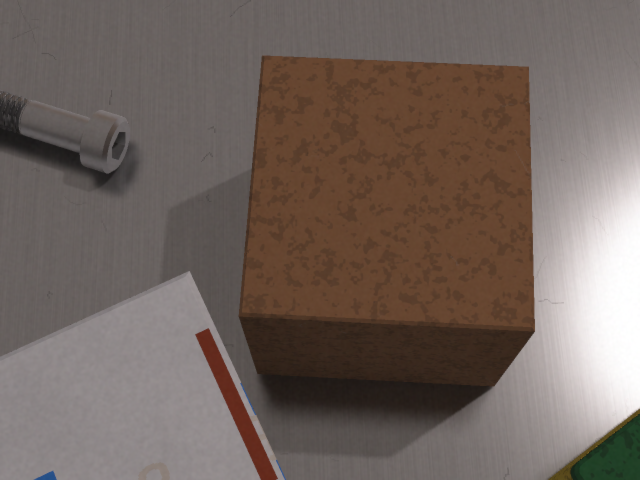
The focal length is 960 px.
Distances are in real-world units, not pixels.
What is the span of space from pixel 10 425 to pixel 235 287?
0.598ft

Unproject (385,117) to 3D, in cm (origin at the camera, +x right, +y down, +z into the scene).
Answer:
(1.7, -3.1, 24.6)

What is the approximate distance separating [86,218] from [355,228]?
0.108 meters

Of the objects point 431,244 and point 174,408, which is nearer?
point 174,408

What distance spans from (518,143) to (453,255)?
3.5 cm

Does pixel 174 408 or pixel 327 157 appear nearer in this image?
pixel 174 408

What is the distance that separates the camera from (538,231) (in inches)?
11.86

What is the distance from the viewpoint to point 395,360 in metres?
0.260

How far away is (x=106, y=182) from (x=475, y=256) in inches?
5.22

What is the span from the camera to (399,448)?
0.912 feet

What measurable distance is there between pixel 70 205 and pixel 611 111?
0.583 feet

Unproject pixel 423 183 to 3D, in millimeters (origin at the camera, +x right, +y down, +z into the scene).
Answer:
(26, -14, 239)

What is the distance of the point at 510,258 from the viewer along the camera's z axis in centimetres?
23.2

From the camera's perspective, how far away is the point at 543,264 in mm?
297

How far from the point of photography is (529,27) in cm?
32.7

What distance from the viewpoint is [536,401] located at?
282 mm

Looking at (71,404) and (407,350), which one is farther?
(407,350)

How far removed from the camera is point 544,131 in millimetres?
313

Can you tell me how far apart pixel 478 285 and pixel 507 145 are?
38 mm

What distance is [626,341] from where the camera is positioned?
0.288 metres

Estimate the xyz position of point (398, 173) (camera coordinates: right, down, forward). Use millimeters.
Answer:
(20, -17, 240)
